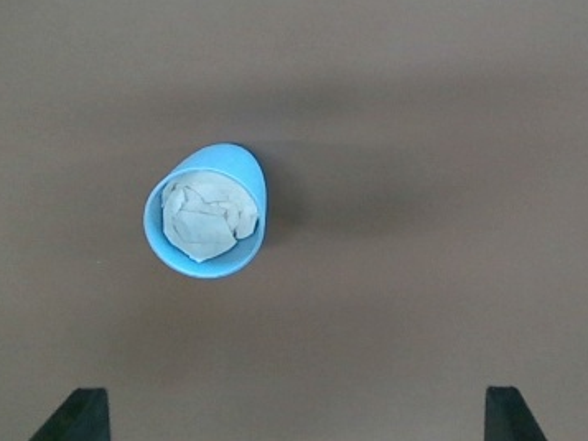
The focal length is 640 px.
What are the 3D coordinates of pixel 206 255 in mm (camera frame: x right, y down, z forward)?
(-60, 24, 458)

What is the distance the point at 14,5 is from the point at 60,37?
0.04 metres

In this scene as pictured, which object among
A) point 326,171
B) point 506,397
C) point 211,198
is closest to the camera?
point 506,397

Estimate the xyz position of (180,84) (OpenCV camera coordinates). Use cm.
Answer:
(-8.7, -10.6, 49.3)

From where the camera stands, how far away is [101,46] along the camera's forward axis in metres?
0.48

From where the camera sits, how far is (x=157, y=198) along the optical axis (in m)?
0.44

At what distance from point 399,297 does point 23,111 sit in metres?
0.34

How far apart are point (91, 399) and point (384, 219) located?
39.9 centimetres

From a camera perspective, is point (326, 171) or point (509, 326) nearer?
point (326, 171)

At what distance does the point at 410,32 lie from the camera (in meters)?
0.47

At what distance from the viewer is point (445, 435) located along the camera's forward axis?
23.98 inches

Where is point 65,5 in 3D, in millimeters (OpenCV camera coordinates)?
(-170, -160, 474)

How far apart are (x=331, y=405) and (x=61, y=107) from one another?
1.146 ft

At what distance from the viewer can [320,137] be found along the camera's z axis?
1.654ft

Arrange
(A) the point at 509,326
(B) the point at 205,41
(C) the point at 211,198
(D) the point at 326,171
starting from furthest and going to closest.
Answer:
(A) the point at 509,326, (D) the point at 326,171, (B) the point at 205,41, (C) the point at 211,198

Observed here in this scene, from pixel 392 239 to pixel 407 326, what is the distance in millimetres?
85

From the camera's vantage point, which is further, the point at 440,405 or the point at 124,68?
the point at 440,405

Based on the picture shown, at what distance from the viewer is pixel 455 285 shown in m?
0.55

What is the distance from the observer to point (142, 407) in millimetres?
608

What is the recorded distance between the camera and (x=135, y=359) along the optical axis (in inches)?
23.19

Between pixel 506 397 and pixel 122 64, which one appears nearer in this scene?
pixel 506 397

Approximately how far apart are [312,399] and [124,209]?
24.0cm

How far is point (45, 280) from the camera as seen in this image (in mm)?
562
